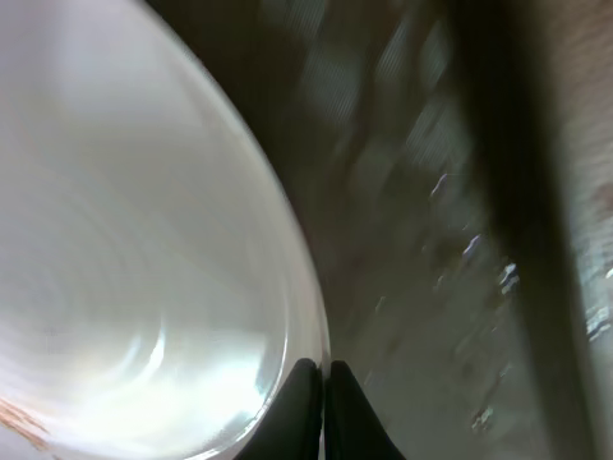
Is point (344, 275) at a shallower depth than point (479, 51)?
[A] Yes
[B] No
B
Checking: how far is point (309, 93) from my camera right now?
[A] 9.4 cm
[B] 4.6 cm
[C] 19.2 cm
A
Out of point (275, 413) and point (176, 88), which one is the farther away?
[A] point (275, 413)
[B] point (176, 88)
B
Range to point (593, 415)?
[A] 5.3 cm
[B] 51.1 cm
[C] 11.2 cm
[D] 24.0 cm
C
please estimate depth for point (70, 238)
[A] 11.3 cm
[B] 17.1 cm
A
